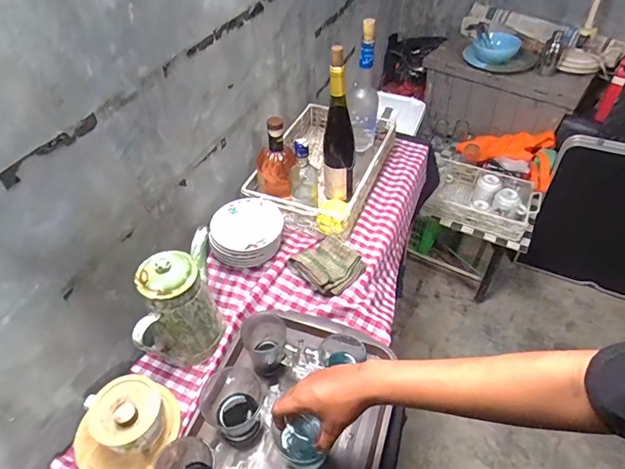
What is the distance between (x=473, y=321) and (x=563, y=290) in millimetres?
475

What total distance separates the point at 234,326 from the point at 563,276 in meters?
1.65

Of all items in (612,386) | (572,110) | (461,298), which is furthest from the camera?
(461,298)

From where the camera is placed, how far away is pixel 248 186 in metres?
0.98

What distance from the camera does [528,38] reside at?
69.36 inches

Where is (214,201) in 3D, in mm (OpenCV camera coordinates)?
(-210, -70, 895)

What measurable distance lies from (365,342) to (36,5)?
26.94 inches

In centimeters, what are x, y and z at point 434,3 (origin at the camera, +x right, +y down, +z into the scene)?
(55.3, -104.6, 190.4)

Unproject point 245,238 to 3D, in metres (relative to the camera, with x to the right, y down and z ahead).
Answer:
(-0.136, 0.008, 0.855)

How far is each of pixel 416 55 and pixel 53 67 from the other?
170.8 cm

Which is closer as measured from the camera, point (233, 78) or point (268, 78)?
point (233, 78)

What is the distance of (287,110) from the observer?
1.13 m

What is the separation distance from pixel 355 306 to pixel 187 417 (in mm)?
356

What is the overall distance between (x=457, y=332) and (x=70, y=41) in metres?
1.58

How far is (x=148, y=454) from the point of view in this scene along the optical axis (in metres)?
0.64

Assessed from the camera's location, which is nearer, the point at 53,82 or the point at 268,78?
the point at 53,82

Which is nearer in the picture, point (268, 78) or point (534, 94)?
point (268, 78)

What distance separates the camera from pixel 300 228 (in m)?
0.96

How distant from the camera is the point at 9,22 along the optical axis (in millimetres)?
432

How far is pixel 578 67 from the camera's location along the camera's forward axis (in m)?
1.66

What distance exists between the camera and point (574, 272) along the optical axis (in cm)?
183.5

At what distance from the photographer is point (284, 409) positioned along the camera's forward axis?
539 millimetres

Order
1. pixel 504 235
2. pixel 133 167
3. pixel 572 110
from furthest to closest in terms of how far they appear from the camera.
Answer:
pixel 572 110
pixel 504 235
pixel 133 167
